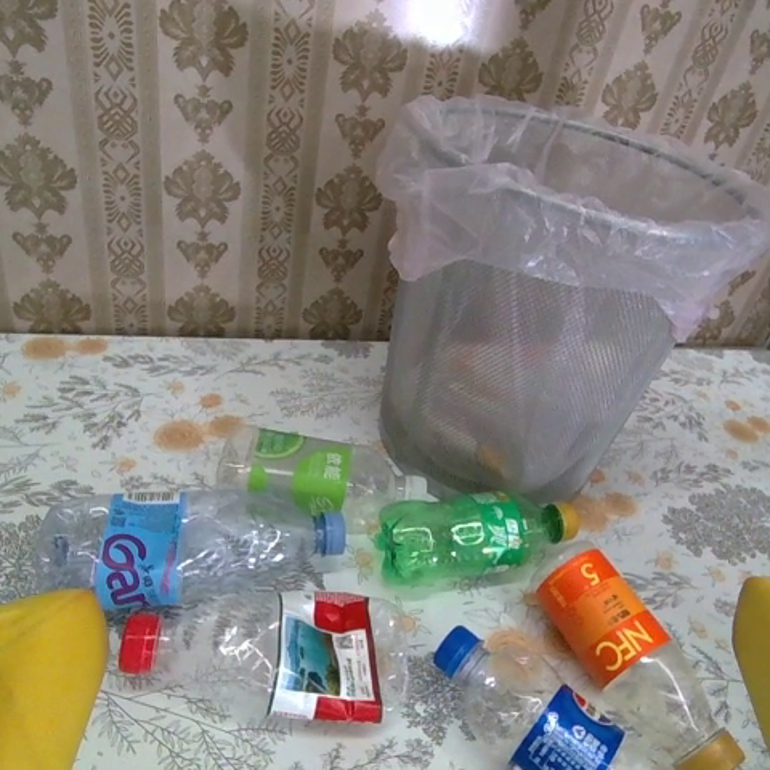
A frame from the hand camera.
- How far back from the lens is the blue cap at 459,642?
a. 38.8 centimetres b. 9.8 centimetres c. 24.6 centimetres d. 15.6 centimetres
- a.
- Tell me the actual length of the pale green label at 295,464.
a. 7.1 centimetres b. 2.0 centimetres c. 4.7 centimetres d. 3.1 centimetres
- a.
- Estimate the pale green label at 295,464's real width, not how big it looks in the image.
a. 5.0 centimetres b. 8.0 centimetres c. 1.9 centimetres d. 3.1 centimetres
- a.
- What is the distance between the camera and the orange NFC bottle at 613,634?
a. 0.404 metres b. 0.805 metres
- a.
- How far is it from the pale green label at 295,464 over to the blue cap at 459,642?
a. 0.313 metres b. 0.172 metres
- b.
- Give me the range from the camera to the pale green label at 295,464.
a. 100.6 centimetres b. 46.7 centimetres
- b.
